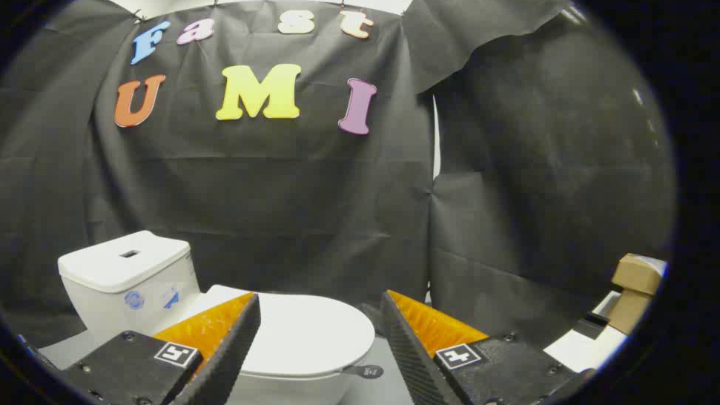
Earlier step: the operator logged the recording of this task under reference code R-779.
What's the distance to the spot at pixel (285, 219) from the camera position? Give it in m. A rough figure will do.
Roughly 1.06 metres.

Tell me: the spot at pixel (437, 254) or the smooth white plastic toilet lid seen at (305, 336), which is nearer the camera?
The smooth white plastic toilet lid seen at (305, 336).

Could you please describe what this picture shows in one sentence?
A gripper with two orange and black fingers faces a white toilet in front of black sheeting decorated with colourful letters.

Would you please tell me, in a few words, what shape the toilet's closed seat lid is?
A rounded oval

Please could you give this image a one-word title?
Toilet

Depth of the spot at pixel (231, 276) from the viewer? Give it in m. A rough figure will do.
Roughly 1.03 metres.

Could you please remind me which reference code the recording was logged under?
The recording was logged under reference code R-779.

